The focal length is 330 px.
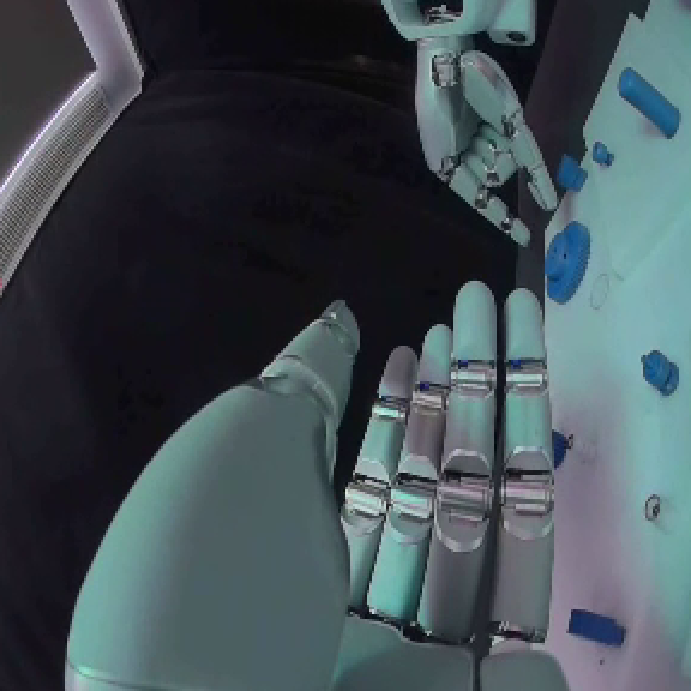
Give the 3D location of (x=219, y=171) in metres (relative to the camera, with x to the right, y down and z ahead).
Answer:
(-0.352, -0.423, 0.878)

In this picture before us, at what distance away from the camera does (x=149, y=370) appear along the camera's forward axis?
633 millimetres

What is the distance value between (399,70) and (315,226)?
2.358ft

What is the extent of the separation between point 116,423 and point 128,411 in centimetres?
3.6

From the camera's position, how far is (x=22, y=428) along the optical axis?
0.55m

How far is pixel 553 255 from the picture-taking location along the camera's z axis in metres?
0.27

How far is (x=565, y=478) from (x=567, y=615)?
79 mm

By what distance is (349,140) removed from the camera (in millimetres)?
924

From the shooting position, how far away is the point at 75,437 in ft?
1.84

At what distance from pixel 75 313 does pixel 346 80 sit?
41.55 inches

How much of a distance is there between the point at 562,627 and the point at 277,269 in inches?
28.38

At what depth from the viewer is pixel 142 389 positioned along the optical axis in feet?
2.02

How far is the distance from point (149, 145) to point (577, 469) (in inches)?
51.19

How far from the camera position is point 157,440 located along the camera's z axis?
57.5cm

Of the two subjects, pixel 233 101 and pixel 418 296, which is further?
pixel 233 101

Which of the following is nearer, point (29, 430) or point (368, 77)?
point (29, 430)

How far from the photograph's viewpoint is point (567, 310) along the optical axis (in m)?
0.26

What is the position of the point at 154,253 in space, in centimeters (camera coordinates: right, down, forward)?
(-49.0, -21.4, 76.0)

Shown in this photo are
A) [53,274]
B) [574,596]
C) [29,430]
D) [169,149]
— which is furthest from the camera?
[169,149]

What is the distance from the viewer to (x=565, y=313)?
0.26 m

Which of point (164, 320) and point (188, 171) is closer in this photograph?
point (164, 320)

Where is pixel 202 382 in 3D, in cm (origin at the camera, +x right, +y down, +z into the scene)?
(-29.4, 5.5, 63.0)

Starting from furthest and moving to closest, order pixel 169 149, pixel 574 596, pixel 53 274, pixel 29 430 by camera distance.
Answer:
1. pixel 169 149
2. pixel 53 274
3. pixel 29 430
4. pixel 574 596
